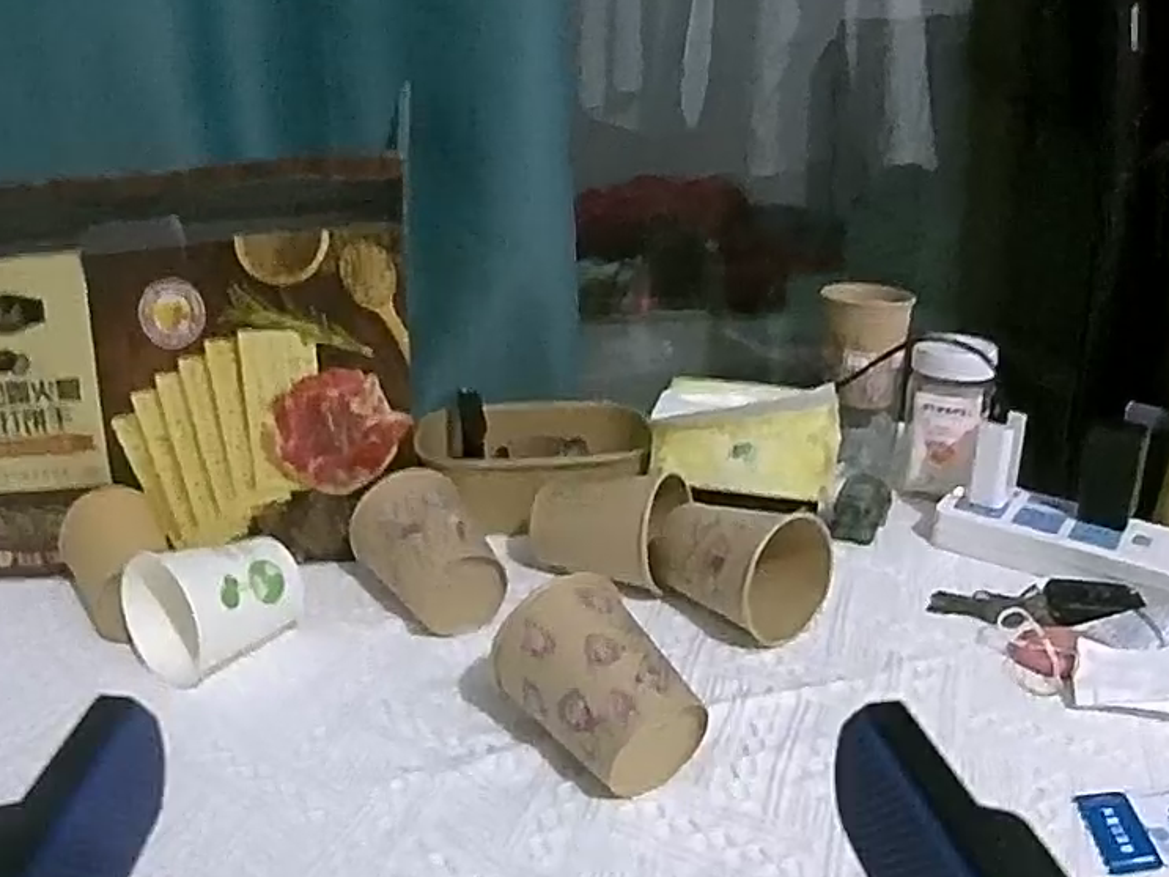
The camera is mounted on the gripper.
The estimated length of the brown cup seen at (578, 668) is 11.4 cm.
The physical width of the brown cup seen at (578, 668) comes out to 6.6 cm.
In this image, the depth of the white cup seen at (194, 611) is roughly 53.2 cm.
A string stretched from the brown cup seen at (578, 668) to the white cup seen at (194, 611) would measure 22.6 cm.
